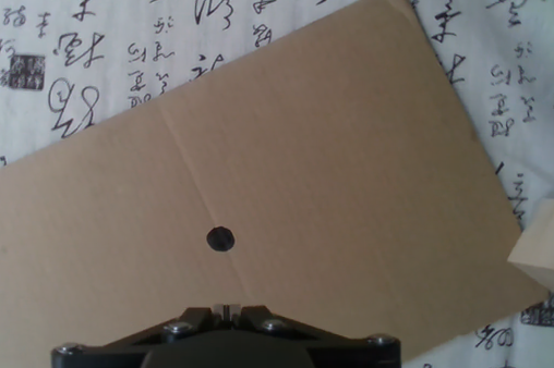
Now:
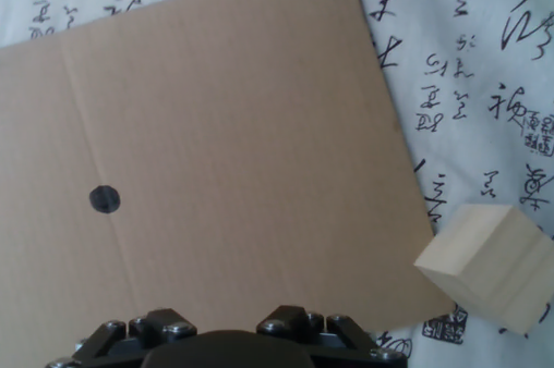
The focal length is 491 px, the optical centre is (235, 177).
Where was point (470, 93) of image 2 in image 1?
[535, 95]
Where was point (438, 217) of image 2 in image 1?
[522, 213]
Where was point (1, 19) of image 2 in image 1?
[102, 92]
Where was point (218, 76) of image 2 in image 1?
[303, 115]
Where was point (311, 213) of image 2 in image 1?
[406, 227]
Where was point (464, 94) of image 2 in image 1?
[529, 97]
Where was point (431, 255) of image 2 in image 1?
[522, 250]
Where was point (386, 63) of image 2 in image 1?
[454, 79]
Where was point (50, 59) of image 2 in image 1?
[152, 122]
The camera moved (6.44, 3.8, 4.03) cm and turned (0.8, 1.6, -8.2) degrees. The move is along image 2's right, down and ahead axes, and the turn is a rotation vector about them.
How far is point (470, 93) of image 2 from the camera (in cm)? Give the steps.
Match in image 1: (535, 95)
Lens distortion: small
Corrected for the turn = (535, 95) rotated by (-0.8, -1.6, 8.2) degrees = (524, 145)
Parallax in x = 524 − 470 = 54 px
Pixels from centre = 524 − 235 = 289 px
Depth = (focal length × move right − pixels from centre × move ahead) / parallax = (491 × 6.44 − 289 × 4.03) / 54 = (3162.04 − 1164.67) / 54 = 1997.37 / 54 = 37.0 cm
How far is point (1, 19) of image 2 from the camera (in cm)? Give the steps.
Match in image 1: (102, 92)
Lens distortion: small
Corrected for the turn = (102, 92) rotated by (-0.8, -1.6, 8.2) degrees = (101, 79)
Parallax in x = 101 − 1 = 100 px
Pixels from centre = 101 − 235 = -134 px
Depth = (focal length × move right − pixels from centre × move ahead) / parallax = (491 × 6.44 − (-134) × 4.03) / 100 = (3162.04 − (-540.02)) / 100 = 3702.06 / 100 = 37.0 cm
